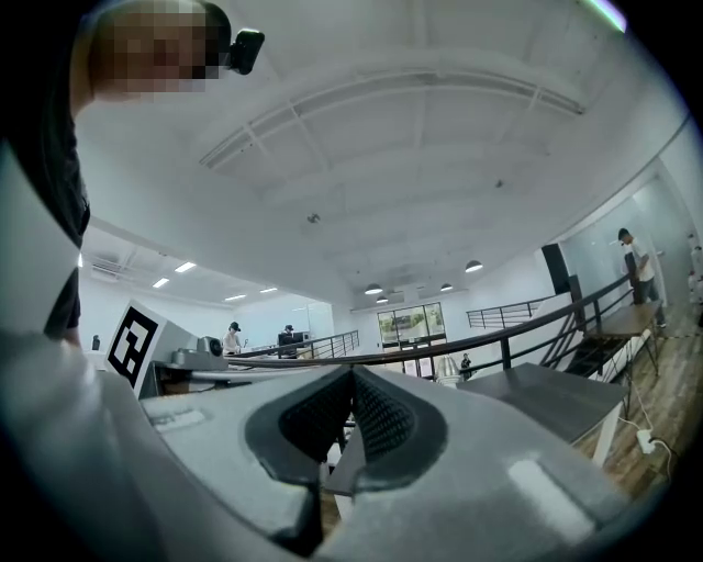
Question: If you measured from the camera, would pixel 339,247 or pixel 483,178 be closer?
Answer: pixel 483,178

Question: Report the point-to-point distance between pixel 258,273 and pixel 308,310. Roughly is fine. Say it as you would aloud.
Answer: three hundred four centimetres

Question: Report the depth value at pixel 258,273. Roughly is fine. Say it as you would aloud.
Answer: two hundred sixty-seven centimetres

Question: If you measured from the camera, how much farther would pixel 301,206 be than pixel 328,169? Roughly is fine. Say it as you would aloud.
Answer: sixty-four centimetres

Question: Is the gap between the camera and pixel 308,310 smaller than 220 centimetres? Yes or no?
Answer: no

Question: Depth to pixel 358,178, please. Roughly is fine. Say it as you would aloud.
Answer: two hundred fifty-one centimetres

